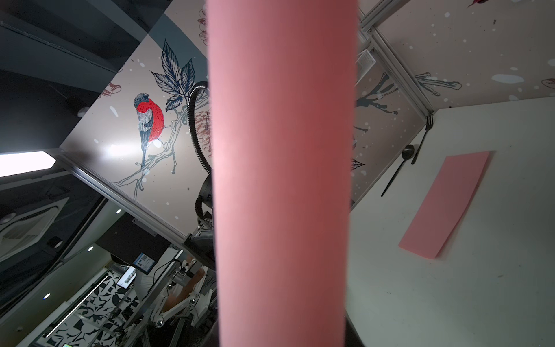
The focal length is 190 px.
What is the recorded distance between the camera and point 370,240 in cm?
60.9

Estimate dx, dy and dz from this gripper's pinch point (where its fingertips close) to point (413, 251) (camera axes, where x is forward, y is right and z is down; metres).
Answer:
(0.388, 0.333, 0.135)

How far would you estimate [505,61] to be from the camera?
0.514m

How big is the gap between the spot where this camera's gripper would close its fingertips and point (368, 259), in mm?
576

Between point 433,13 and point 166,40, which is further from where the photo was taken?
point 166,40

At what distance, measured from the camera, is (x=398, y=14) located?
0.619m

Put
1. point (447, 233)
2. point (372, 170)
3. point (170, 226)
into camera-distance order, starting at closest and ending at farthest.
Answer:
1. point (447, 233)
2. point (170, 226)
3. point (372, 170)

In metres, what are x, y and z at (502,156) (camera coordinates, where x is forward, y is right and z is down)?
(0.464, 0.536, -0.034)

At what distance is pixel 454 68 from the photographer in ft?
2.046

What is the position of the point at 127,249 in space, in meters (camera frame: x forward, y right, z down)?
(0.790, -0.613, 0.297)

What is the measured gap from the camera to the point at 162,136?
0.704m

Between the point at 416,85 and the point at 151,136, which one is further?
the point at 416,85

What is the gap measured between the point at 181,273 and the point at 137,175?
479 mm

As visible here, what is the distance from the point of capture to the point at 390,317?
0.435 m

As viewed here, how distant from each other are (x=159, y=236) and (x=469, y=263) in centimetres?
104.1

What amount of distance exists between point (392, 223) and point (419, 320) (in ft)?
0.803

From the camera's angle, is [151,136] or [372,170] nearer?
[151,136]

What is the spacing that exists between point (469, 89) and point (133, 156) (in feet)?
3.823

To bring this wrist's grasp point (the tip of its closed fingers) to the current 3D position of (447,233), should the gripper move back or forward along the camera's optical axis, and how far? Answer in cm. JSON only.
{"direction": "forward", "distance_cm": 35.3}

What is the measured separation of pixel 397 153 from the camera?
32.85 inches

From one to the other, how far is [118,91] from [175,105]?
0.588ft

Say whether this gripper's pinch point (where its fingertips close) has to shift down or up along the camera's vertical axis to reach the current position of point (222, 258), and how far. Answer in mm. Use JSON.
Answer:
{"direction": "up", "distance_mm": 26}

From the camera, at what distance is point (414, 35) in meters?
0.636

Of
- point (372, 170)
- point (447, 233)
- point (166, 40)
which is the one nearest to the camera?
point (447, 233)

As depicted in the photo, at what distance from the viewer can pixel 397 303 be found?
1.450ft

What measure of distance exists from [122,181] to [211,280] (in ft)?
1.662

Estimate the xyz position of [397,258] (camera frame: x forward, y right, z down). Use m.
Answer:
(0.506, 0.310, 0.211)
